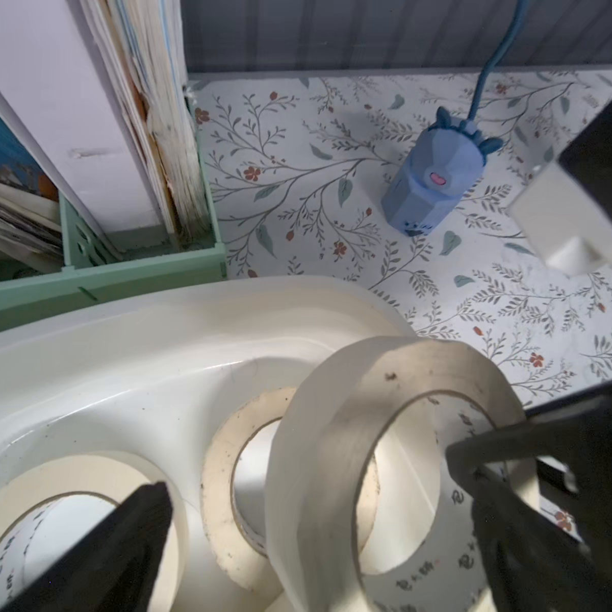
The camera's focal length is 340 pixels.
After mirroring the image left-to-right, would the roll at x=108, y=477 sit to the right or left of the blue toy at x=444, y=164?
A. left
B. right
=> B
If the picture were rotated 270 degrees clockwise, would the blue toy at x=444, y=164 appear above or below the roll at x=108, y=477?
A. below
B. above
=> B
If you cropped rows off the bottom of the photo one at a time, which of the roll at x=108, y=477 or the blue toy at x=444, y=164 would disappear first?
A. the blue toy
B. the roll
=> B
